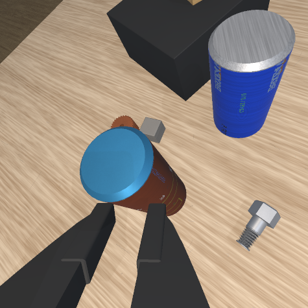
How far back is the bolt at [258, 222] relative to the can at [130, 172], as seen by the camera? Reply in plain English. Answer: Subtracting the depth of the can at [130, 172] from that of the bolt at [258, 222] gives 6.3 cm.
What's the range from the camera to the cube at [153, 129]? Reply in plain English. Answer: Relative to the camera, the cube at [153, 129] sits at a depth of 25.9 cm.
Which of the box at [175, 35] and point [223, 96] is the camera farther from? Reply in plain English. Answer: Out of the box at [175, 35] and point [223, 96], the one further from the camera is the box at [175, 35].
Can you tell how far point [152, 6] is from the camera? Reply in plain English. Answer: The camera sees point [152, 6] at a depth of 26.6 cm.
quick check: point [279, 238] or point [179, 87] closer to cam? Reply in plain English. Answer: In the comparison between point [279, 238] and point [179, 87], the closer to the camera is point [279, 238].
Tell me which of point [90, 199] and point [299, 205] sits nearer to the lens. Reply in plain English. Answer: Of point [90, 199] and point [299, 205], the shallower in depth is point [299, 205].
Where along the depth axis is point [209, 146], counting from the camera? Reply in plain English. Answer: The scene depth at point [209, 146] is 25.0 cm.
